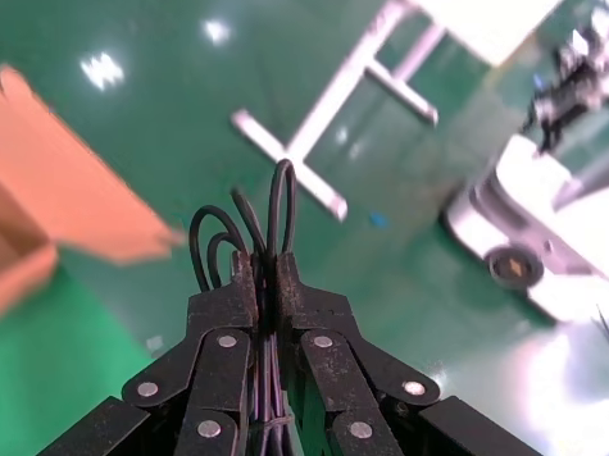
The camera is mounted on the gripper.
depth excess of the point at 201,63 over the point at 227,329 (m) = 2.0
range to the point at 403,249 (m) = 2.0
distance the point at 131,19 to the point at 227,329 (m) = 2.2
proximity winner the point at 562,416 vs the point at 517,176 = point at 562,416
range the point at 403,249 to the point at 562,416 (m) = 0.7
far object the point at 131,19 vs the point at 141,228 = point at 131,19
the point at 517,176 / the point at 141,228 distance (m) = 1.8
